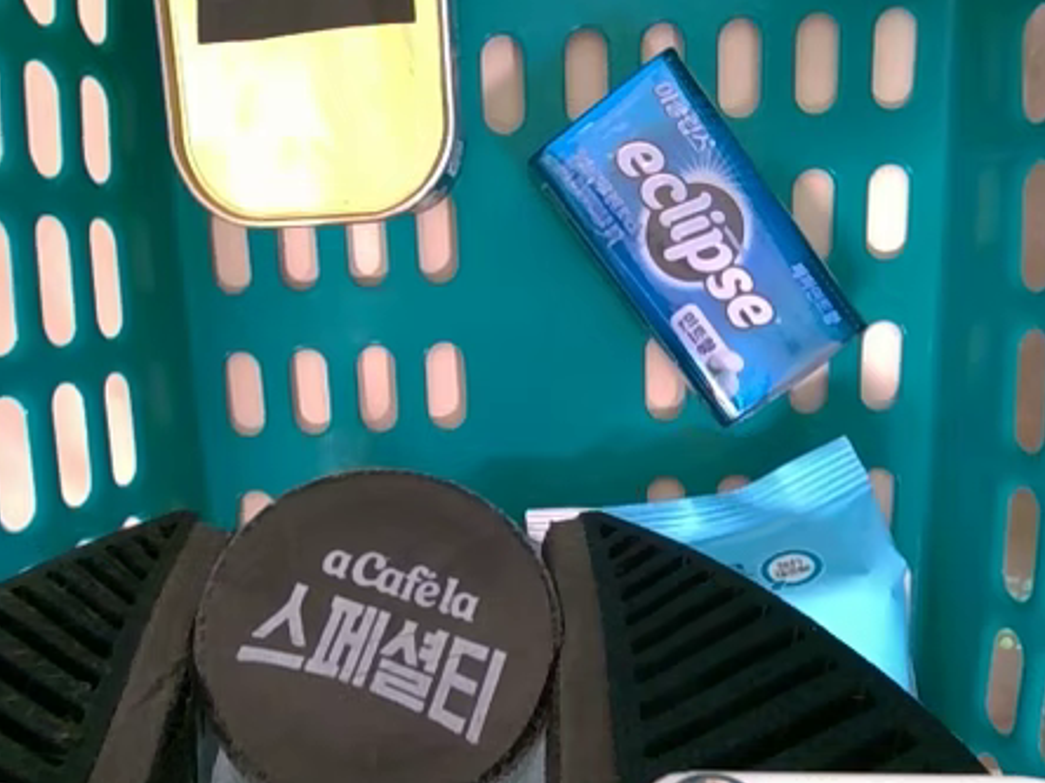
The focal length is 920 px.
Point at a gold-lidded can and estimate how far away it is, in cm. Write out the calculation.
Position in the image: (304, 64)
Edge pixels: (164, 72), (453, 56)
Span in the image = √((453 - 164)² + (72 - 56)²) = 289 px
Real span ≈ 5.6 cm
Distance = focal length · real span / span in the image = 920 · 5.6 / 289 = 17.8 cm
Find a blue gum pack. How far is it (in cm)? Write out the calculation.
Position in the image: (702, 233)
Edge pixels: (598, 104), (796, 384)
Span in the image = √((796 - 598)² + (384 - 104)²) = 343 px
Real span ≈ 7.6 cm
Distance = focal length · real span / span in the image = 920 · 7.6 / 343 = 20.4 cm
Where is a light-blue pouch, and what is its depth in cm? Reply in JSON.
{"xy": [787, 541], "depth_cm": 21.2}
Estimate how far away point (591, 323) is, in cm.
23.0
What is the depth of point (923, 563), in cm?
23.5
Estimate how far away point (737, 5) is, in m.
0.212
